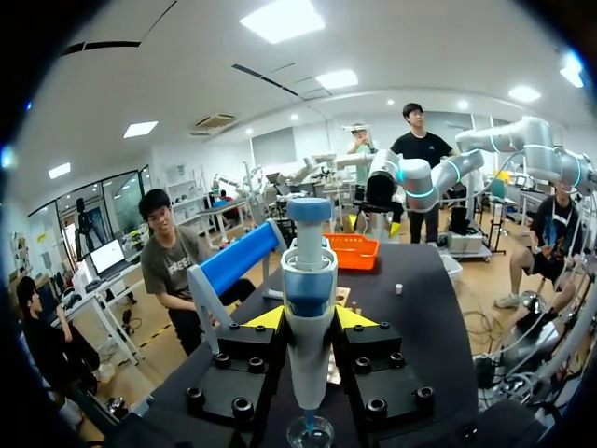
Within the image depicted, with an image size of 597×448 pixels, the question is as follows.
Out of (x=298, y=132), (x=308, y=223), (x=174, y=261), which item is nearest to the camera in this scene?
(x=308, y=223)

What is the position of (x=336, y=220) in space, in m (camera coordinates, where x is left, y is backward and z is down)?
(-0.556, -3.822, -0.241)

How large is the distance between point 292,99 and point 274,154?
111.48 inches

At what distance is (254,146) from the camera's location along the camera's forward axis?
613.5 centimetres

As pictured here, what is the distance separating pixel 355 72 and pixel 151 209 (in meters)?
3.158

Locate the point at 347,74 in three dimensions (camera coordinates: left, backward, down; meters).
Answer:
(-0.599, -2.230, -2.398)

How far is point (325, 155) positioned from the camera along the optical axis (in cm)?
192.0

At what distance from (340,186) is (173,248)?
273.4 centimetres

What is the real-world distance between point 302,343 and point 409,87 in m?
4.194

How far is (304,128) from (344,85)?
2702mm

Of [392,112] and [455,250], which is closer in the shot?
[455,250]

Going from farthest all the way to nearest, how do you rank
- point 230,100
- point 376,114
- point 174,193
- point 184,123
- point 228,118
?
1. point 376,114
2. point 174,193
3. point 228,118
4. point 184,123
5. point 230,100

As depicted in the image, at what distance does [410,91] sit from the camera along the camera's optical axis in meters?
2.625

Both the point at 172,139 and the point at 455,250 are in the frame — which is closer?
the point at 455,250

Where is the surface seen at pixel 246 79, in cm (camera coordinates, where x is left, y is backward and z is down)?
(85.6, -206.7, -215.7)

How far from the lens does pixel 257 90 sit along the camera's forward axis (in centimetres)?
251.1

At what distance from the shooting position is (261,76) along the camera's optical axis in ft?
6.717

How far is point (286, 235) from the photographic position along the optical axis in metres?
3.050

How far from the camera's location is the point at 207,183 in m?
4.865

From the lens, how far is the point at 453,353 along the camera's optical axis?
29.4 cm

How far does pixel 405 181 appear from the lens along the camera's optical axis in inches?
22.09

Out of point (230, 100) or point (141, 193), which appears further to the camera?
point (141, 193)

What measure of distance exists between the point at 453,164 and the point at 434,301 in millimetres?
517
